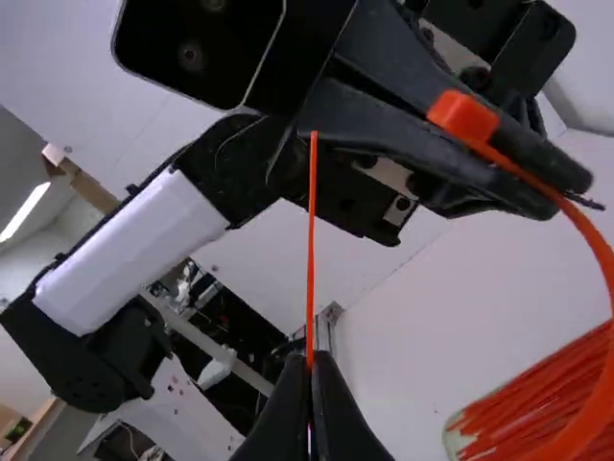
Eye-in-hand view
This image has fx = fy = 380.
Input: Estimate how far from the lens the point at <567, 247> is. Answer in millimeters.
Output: 566 mm.
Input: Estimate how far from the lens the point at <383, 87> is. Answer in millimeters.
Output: 94 mm.
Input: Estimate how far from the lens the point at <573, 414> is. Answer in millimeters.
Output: 407 mm.
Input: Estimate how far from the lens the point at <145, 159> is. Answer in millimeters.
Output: 764 mm.
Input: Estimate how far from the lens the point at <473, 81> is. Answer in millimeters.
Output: 114 mm.
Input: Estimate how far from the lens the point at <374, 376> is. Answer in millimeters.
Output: 686 mm.
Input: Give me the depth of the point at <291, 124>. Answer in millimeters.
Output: 133 mm.
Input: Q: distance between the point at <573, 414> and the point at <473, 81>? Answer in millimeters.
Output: 450 mm.
